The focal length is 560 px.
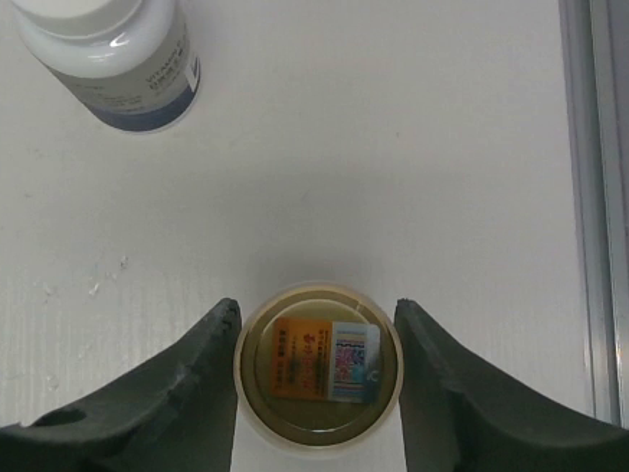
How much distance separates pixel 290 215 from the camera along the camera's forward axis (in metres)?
0.234

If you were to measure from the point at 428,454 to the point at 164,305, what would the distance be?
15.0 cm

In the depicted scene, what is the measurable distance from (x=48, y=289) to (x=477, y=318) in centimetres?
17.6

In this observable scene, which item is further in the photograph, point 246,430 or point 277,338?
point 246,430

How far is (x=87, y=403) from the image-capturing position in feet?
0.264

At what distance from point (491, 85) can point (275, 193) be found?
0.107 metres

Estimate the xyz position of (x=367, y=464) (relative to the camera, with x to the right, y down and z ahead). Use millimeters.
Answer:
(21, 92, 223)

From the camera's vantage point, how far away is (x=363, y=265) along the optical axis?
23.3cm

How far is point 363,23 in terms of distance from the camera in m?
0.247

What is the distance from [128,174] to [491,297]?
0.160m

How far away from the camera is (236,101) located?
9.43 inches

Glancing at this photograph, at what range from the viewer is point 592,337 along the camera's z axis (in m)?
0.237

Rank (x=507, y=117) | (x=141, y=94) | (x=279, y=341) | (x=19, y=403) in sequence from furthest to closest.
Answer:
1. (x=507, y=117)
2. (x=19, y=403)
3. (x=141, y=94)
4. (x=279, y=341)

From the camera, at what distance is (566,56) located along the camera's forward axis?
0.252 m

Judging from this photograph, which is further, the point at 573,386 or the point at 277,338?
the point at 573,386

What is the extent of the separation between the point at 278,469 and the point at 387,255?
97mm

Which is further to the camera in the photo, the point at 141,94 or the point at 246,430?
the point at 246,430

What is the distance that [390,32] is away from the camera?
0.247m

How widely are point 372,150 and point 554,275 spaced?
0.095 metres

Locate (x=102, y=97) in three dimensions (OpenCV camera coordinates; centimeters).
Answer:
(-7.0, -4.6, 18.8)

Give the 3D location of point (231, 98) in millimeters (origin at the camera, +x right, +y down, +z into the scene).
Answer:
(-35, -58, 240)

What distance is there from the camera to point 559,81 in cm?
24.8

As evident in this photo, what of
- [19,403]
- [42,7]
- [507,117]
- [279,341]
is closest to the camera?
[279,341]
